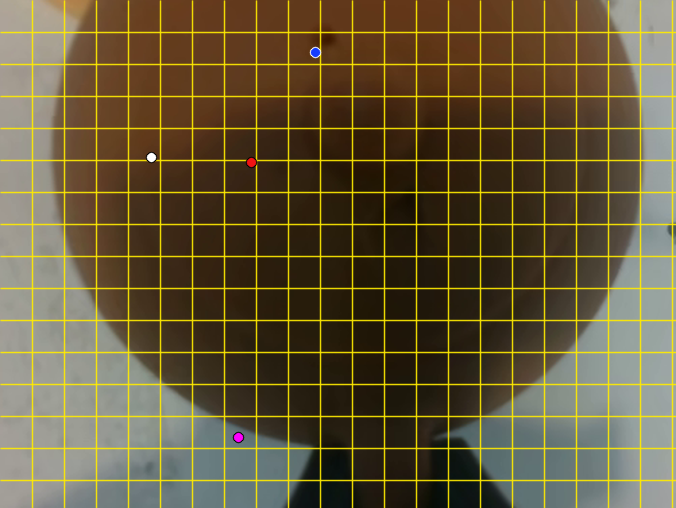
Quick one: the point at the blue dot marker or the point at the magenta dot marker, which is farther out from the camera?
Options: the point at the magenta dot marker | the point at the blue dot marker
the point at the magenta dot marker
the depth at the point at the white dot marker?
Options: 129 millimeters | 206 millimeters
129 millimeters
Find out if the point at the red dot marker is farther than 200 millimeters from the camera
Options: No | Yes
No
